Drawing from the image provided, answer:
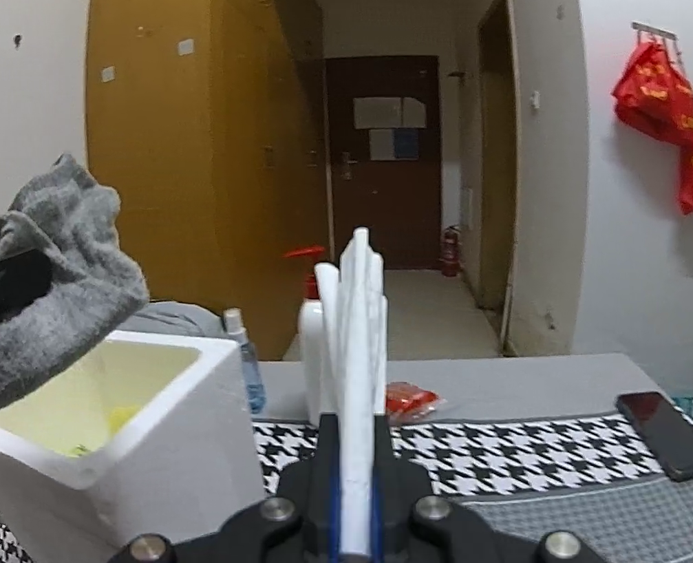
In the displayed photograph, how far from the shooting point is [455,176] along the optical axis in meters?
3.739

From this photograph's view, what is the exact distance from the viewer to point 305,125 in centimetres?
292.0

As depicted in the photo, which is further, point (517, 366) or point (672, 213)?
point (672, 213)

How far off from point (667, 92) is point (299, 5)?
98.86 inches

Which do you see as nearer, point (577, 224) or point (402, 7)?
point (577, 224)

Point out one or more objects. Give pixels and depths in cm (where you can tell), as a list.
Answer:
- red packet (411, 400): 46.2 cm
- white pump bottle (314, 351)
- folded white foam sheet (358, 345): 11.5 cm
- foam box (187, 435): 23.1 cm
- black phone (664, 435): 35.5 cm
- black-and-white houndstooth cloth (524, 448): 39.5 cm

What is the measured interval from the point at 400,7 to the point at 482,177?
2.019 meters

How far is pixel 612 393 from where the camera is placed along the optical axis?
0.471 metres

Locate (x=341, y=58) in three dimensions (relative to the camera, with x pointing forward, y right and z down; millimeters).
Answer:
(3555, -51, -2093)

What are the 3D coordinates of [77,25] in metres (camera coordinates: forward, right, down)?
(1.224, -1.090, -1.077)

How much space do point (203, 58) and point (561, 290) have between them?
5.151 feet

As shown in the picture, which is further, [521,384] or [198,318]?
[198,318]

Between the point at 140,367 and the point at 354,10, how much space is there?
4062mm

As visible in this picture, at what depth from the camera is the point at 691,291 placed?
120.5 centimetres

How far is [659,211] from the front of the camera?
1158mm

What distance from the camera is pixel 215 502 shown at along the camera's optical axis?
0.836 ft

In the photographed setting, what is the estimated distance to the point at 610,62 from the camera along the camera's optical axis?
1.053 m

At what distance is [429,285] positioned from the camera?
354.5cm
